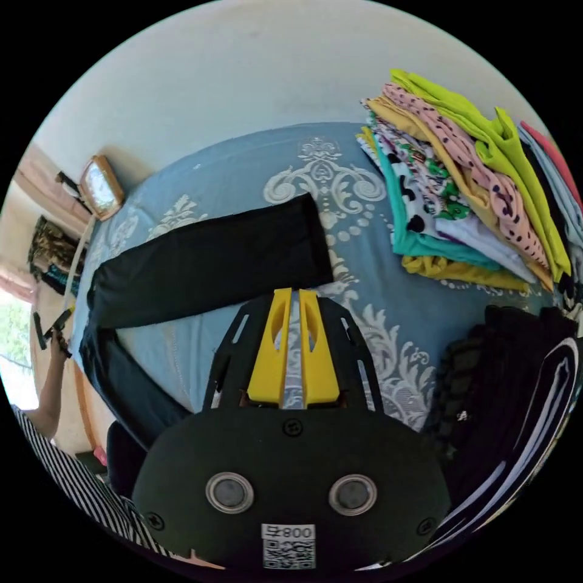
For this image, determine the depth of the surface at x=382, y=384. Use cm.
Maybe 17.4 cm.

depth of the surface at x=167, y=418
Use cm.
Maybe 21.0 cm.

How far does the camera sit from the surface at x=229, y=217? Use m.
Depth: 0.285 m.

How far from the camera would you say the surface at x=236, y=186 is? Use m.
Close to 0.308 m.

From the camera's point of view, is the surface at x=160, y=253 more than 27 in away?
nope

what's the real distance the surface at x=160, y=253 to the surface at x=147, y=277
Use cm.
My estimate is 6.0 cm.

